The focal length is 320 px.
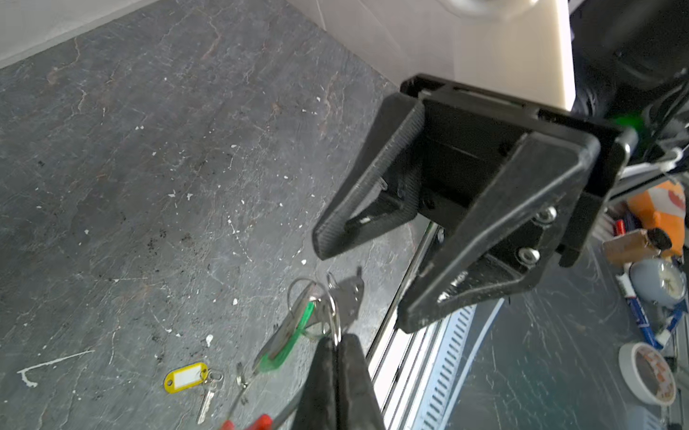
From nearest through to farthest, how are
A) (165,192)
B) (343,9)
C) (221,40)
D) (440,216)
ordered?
(440,216), (165,192), (221,40), (343,9)

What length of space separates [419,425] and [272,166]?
0.43 metres

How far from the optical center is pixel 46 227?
0.42 metres

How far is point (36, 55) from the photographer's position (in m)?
0.49

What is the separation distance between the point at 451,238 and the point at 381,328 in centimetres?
43.9

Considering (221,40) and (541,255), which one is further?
(221,40)

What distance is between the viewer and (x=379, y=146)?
5.34 inches

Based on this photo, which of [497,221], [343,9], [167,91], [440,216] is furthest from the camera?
[343,9]

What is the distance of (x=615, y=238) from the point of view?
71.9 centimetres

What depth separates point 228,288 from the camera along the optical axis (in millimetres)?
467

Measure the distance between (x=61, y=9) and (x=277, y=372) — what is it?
2.171 feet

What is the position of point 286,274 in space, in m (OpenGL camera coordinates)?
(-0.089, -0.082, -0.500)

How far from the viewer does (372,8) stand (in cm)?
70.4

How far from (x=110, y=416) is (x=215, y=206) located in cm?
26.1

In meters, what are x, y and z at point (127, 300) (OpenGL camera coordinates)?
(-0.280, -0.102, -0.422)

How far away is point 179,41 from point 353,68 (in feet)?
1.21

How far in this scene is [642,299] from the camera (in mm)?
696

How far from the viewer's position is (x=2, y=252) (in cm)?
39.6

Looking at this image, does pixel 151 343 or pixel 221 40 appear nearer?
pixel 151 343

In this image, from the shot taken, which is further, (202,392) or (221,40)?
(221,40)

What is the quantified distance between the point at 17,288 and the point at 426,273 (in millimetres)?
512

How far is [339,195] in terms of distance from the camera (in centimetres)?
12.8

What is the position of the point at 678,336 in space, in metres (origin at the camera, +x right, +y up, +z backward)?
(0.684, -0.228, -0.697)
